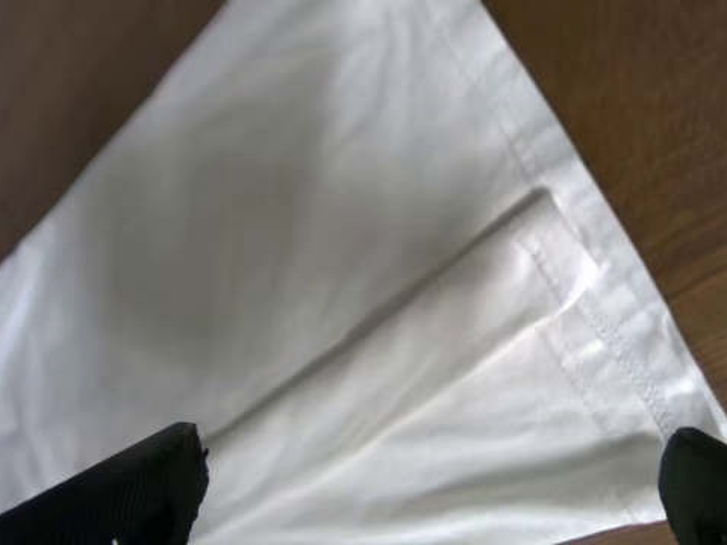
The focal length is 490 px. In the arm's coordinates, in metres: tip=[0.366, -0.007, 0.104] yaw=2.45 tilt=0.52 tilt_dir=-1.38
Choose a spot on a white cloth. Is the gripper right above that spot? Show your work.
White cloth: pixel (327, 273)
Spot straight below the gripper: (547, 329)
Error right in the image ≈ -0.107 m
Error up in the image ≈ 0.016 m
Image right, in the arm's axes = (cos(yaw), sin(yaw)) = (cos(2.45), sin(2.45)) = (-0.770, 0.638)
Image up, in the arm's axes = (-sin(yaw), cos(yaw)) = (-0.638, -0.770)
Move = error right × image right + error up × image up = -0.107 × (-0.770, 0.638) + 0.016 × (-0.638, -0.770) = (0.072, -0.081) m
New position = tip + move = (0.366, -0.007) + (0.072, -0.081) = (0.438, -0.088) m
Length of the move = √(0.072² + (-0.081)²) = 0.108 m
Lined up (within 0.02 m)? 0.108 ≥ 0.02, so no
